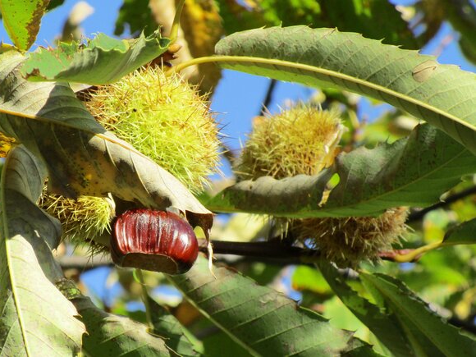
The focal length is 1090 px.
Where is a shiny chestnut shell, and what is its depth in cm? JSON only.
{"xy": [153, 241], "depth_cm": 38.1}
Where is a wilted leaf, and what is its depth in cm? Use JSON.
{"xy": [67, 139], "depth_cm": 35.6}
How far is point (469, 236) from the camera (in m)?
0.486
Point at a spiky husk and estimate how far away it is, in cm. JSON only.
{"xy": [152, 135], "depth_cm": 38.9}
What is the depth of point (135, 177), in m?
0.355
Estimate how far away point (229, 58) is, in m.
0.415
